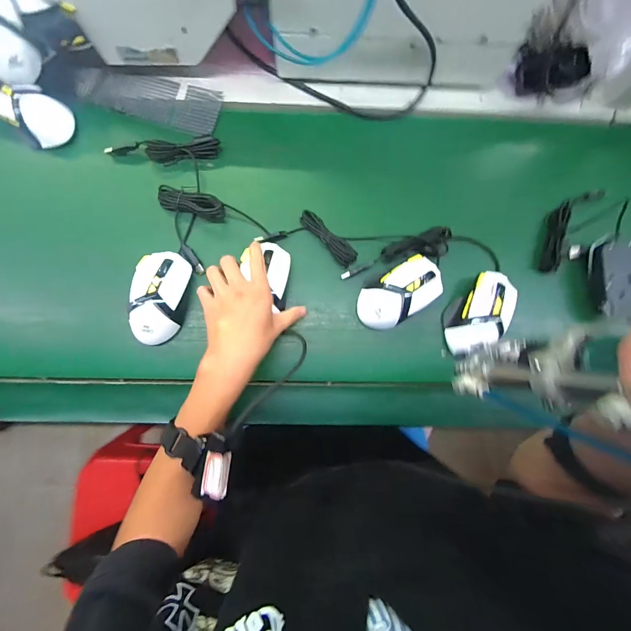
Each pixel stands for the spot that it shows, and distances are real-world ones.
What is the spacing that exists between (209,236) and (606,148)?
654 millimetres

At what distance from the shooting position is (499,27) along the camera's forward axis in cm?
39.7

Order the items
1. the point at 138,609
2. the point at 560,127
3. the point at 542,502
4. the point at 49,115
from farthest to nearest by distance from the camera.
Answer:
the point at 560,127, the point at 49,115, the point at 542,502, the point at 138,609

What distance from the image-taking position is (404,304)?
1.318 ft

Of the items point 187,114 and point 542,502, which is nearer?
point 542,502

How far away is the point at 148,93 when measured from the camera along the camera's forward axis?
46.9 centimetres

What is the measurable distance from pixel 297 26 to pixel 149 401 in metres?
0.516

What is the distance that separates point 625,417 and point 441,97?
0.512 metres

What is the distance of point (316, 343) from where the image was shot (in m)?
0.433

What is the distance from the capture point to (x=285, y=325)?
40.2 centimetres

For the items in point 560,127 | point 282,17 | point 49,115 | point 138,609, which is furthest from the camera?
point 560,127

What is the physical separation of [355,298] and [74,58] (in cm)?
56.0

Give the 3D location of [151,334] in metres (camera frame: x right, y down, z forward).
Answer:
(-0.211, 0.025, 0.400)

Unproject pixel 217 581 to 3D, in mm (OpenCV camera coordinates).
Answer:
(-95, 257, 300)

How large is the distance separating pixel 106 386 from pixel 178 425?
0.151m

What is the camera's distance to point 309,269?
43.4cm

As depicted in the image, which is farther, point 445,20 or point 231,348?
point 445,20

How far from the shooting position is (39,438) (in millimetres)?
1223

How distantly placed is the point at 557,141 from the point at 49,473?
194.1 cm

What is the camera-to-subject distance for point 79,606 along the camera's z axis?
0.285 meters

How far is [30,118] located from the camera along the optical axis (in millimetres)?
425

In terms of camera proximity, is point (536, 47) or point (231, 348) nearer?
point (231, 348)

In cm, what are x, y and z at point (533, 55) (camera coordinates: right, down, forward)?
(31.9, -38.0, 45.5)
